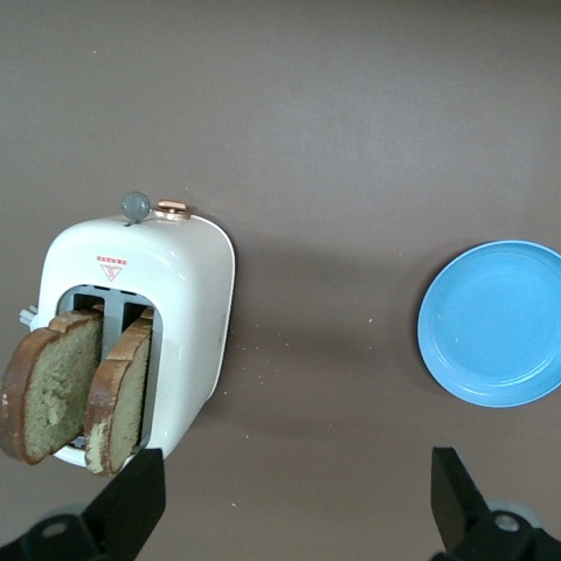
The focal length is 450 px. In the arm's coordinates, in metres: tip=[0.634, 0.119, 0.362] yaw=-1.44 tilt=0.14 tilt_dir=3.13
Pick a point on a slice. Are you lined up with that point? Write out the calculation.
Slice: pixel (53, 362)
Spot straight below the gripper: (325, 266)
Offset right in the picture ≈ -0.196 m
Offset up in the picture ≈ -0.030 m
Picture right, in the arm's axes = (cos(yaw), sin(yaw)) = (cos(-1.44), sin(-1.44)) = (0.130, -0.991)
Picture up, in the arm's axes = (-sin(yaw), cos(yaw)) = (0.991, 0.130)
Move = offset right × picture right + offset up × picture up = -0.196 × (0.130, -0.991) + (-0.030) × (0.991, 0.130) = (-0.055, 0.190) m
New position = tip + move = (0.634, 0.119) + (-0.055, 0.190) = (0.579, 0.309) m
Distance to move = √((-0.055)² + 0.190²) = 0.198 m
Lined up (within 0.02 m)? 0.198 ≥ 0.02, so no
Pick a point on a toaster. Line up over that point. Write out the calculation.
Toaster: pixel (165, 260)
Spot straight below the gripper: (325, 266)
Offset right in the picture ≈ -0.124 m
Offset up in the picture ≈ 0.038 m
Picture right, in the arm's axes = (cos(yaw), sin(yaw)) = (cos(-1.44), sin(-1.44)) = (0.130, -0.991)
Picture up, in the arm's axes = (-sin(yaw), cos(yaw)) = (0.991, 0.130)
Move = offset right × picture right + offset up × picture up = -0.124 × (0.130, -0.991) + 0.038 × (0.991, 0.130) = (0.022, 0.128) m
New position = tip + move = (0.634, 0.119) + (0.022, 0.128) = (0.656, 0.247) m
Distance to move = √(0.022² + 0.128²) = 0.130 m
Lined up already (within 0.02 m)? 0.130 ≥ 0.02, so no
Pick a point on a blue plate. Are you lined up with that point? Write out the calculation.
Blue plate: pixel (505, 316)
Spot straight below the gripper: (325, 266)
Offset right in the picture ≈ 0.209 m
Offset up in the picture ≈ -0.062 m
Picture right, in the arm's axes = (cos(yaw), sin(yaw)) = (cos(-1.44), sin(-1.44)) = (0.130, -0.991)
Picture up, in the arm's axes = (-sin(yaw), cos(yaw)) = (0.991, 0.130)
Move = offset right × picture right + offset up × picture up = 0.209 × (0.130, -0.991) + (-0.062) × (0.991, 0.130) = (-0.034, -0.215) m
New position = tip + move = (0.634, 0.119) + (-0.034, -0.215) = (0.600, -0.096) m
Distance to move = √((-0.034)² + (-0.215)²) = 0.218 m
Lined up (within 0.02 m)? 0.218 ≥ 0.02, so no
